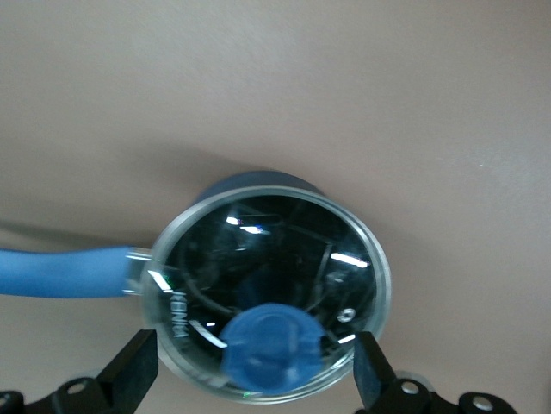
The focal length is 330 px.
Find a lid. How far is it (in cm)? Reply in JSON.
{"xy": [259, 265], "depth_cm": 23.0}
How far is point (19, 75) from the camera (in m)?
0.259
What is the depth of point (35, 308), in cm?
32.7
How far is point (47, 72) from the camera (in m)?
0.260
